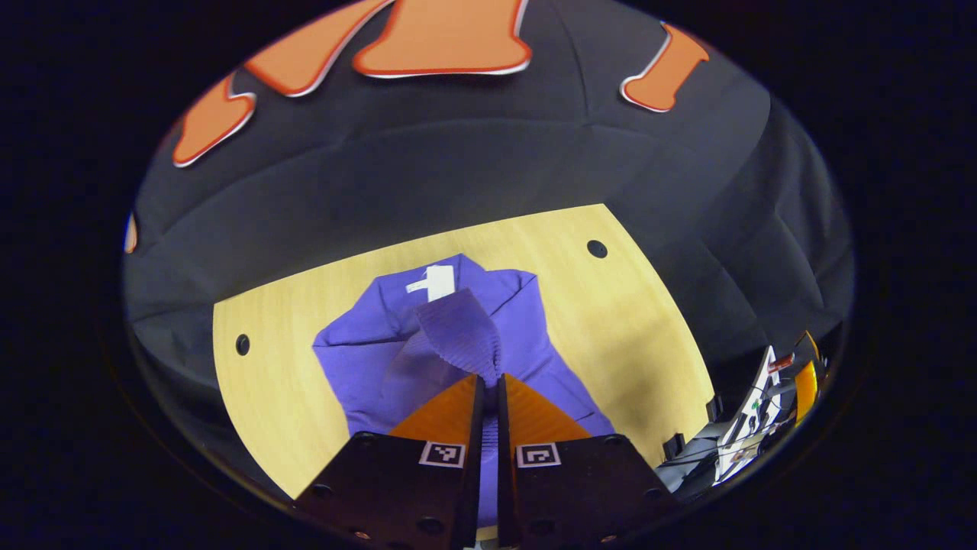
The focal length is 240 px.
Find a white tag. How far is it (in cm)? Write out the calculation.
Location: (439, 273)
Edges: (408, 292), (454, 274)
Size in the image = sqrt((454 - 408)^2 + (292 - 274)^2) = 49 px
Physical size ≈ 9.8 cm
Depth = focal length * physical size / size in the image = 240 * 9.8 / 49 = 48.0 cm
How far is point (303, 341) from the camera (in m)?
0.382
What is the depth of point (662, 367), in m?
0.397
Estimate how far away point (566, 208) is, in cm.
60.3
